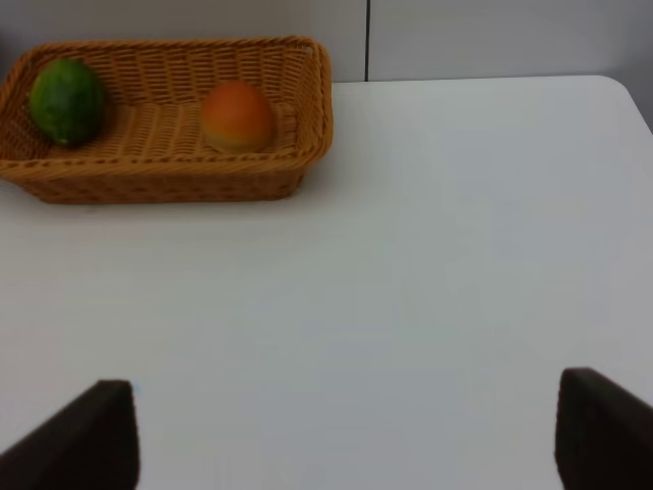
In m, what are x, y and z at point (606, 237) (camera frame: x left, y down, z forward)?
(-0.227, -0.009, 0.500)

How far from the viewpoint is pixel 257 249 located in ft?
1.65

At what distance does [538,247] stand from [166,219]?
0.31 metres

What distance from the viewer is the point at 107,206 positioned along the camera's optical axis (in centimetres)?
54.5

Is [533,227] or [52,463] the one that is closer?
[52,463]

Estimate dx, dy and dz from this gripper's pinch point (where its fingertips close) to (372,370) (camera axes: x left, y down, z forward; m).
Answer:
(-0.028, 0.052, 0.300)

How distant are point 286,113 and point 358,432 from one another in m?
0.35

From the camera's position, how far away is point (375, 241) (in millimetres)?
505

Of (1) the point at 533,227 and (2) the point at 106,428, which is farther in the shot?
(1) the point at 533,227

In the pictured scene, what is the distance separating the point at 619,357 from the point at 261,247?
0.28 metres

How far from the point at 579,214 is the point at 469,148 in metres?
0.12

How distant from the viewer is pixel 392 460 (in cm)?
37.6

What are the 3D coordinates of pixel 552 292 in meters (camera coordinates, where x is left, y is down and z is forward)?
(-0.169, 0.032, 0.462)

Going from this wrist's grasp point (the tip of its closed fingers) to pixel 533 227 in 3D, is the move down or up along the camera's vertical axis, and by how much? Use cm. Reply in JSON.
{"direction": "up", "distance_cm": 4.9}

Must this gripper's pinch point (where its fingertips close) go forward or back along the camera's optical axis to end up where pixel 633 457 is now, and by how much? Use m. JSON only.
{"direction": "back", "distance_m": 0.021}

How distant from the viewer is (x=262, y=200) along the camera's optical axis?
0.54 meters

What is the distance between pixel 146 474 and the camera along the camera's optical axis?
37.5 cm

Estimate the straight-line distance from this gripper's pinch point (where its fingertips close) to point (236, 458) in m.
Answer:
0.28

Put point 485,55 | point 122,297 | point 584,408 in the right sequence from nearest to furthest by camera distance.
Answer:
point 584,408 → point 122,297 → point 485,55

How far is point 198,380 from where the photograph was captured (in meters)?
0.42

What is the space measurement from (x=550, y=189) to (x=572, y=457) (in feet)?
1.50

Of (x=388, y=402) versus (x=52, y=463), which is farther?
(x=388, y=402)

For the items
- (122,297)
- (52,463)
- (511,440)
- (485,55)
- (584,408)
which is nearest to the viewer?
(52,463)

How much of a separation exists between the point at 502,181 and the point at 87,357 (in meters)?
0.37

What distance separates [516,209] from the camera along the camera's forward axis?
52.6cm

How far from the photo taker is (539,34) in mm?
635

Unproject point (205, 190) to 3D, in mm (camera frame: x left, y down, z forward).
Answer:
(102, -50, 524)
